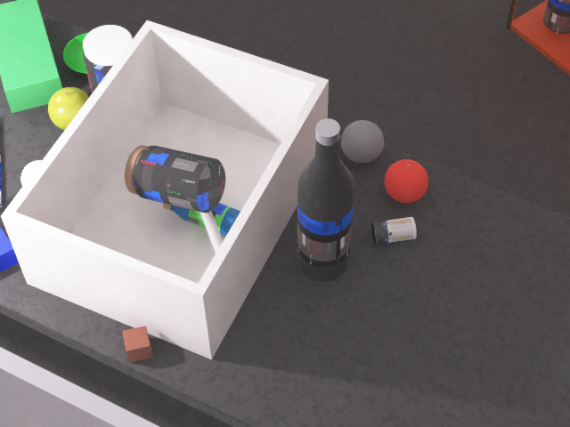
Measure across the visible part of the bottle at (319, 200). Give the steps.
True span ≈ 7.3 cm
Edges: (297, 200), (353, 200)
Apparent span = 353 − 297 = 56 px
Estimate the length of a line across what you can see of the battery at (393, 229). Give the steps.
True span ≈ 6.4 cm
Edges: (371, 233), (415, 227)
Apparent span = √((415 − 371)² + (233 − 227)²) = 44 px
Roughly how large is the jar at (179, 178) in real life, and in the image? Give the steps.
True span ≈ 14.4 cm
Edges: (125, 167), (223, 188)
Apparent span = √((223 − 125)² + (188 − 167)²) = 100 px
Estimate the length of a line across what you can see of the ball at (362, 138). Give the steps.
True span ≈ 6.5 cm
Edges: (362, 120), (362, 163)
Apparent span = 163 − 120 = 43 px
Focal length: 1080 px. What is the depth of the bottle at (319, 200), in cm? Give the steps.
Depth = focal length × true span ÷ apparent span = 1080 × 7.3 ÷ 56 = 140.8 cm
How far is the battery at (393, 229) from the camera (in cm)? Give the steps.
Depth = focal length × true span ÷ apparent span = 1080 × 6.4 ÷ 44 = 157.1 cm
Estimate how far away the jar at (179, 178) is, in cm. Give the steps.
Depth = focal length × true span ÷ apparent span = 1080 × 14.4 ÷ 100 = 155.5 cm
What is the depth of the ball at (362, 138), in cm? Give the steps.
Depth = focal length × true span ÷ apparent span = 1080 × 6.5 ÷ 43 = 163.3 cm
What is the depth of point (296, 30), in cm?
270.7
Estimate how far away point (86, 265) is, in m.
1.431
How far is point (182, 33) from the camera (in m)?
1.621
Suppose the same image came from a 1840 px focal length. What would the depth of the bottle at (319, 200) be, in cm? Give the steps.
Depth = focal length × true span ÷ apparent span = 1840 × 7.3 ÷ 56 = 239.9 cm
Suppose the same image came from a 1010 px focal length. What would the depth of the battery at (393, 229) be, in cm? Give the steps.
Depth = focal length × true span ÷ apparent span = 1010 × 6.4 ÷ 44 = 146.9 cm
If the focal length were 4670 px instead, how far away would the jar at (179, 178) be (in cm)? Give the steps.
Depth = focal length × true span ÷ apparent span = 4670 × 14.4 ÷ 100 = 672.5 cm
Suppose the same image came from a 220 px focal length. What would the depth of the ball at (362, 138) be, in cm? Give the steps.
Depth = focal length × true span ÷ apparent span = 220 × 6.5 ÷ 43 = 33.3 cm
